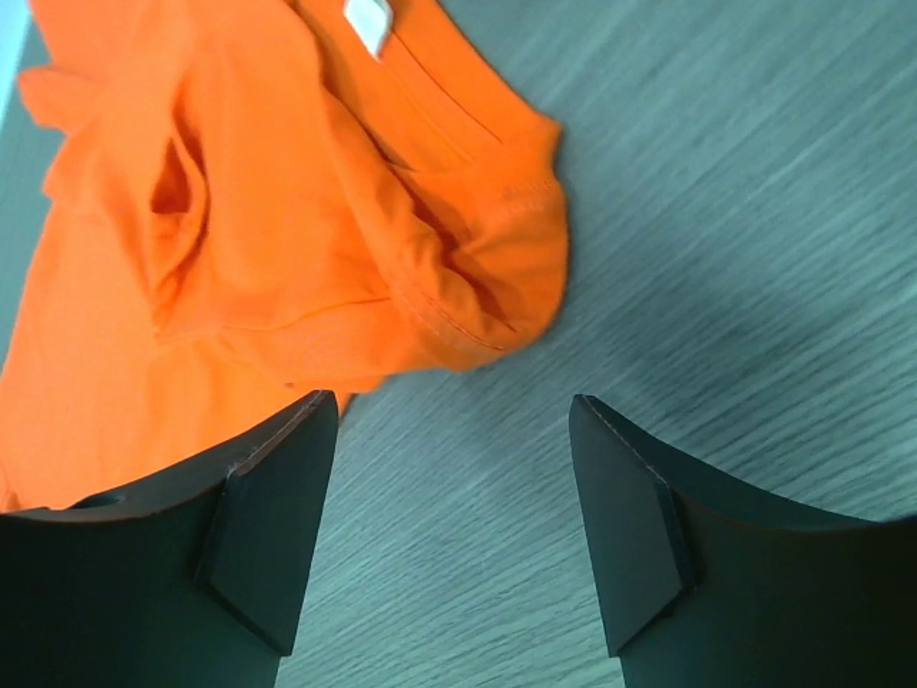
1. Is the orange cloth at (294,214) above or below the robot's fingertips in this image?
above
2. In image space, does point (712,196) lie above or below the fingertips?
above
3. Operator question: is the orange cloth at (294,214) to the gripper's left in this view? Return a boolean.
true
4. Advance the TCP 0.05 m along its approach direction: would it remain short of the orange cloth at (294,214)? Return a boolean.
true
